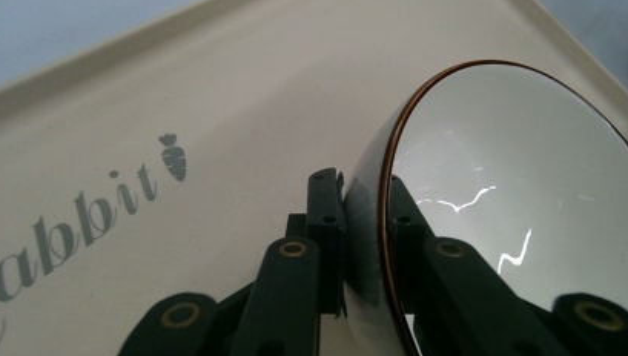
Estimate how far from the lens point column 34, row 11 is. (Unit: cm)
Close to 13.3 centimetres.
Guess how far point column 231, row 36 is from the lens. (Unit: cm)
I'd estimate 15.4 centimetres.
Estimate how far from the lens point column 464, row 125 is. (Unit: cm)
About 10.7 centimetres.
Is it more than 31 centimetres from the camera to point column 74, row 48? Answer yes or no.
No.
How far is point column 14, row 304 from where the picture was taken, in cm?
I'd say 10.0 centimetres.
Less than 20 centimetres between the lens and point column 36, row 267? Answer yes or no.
Yes.
